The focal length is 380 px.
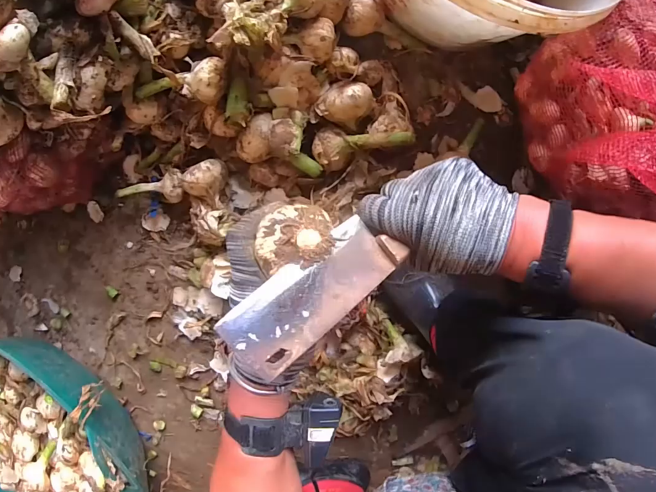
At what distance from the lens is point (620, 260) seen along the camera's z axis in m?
0.224

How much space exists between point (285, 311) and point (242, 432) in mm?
117

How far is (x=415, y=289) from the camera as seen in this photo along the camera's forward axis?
19.10 inches

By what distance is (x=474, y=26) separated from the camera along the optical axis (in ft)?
1.011

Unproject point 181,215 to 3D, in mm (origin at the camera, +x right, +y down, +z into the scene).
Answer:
(-203, -42, 498)

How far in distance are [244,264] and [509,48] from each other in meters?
0.461

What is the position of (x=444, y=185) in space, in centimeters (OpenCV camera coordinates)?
(8.5, -4.5, 27.0)

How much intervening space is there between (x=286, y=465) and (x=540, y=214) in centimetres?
30.5

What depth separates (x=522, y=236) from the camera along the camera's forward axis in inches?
10.32

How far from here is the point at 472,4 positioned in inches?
9.28

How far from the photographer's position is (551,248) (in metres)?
0.251

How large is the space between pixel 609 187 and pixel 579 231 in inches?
4.64

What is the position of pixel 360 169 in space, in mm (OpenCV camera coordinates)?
(40, -96, 473)

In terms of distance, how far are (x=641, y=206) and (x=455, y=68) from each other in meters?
0.301

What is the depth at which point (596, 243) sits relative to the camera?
0.772 feet

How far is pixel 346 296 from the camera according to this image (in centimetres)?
26.8

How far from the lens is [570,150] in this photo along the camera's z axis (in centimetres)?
32.3

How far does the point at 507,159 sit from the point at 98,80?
52.2 centimetres
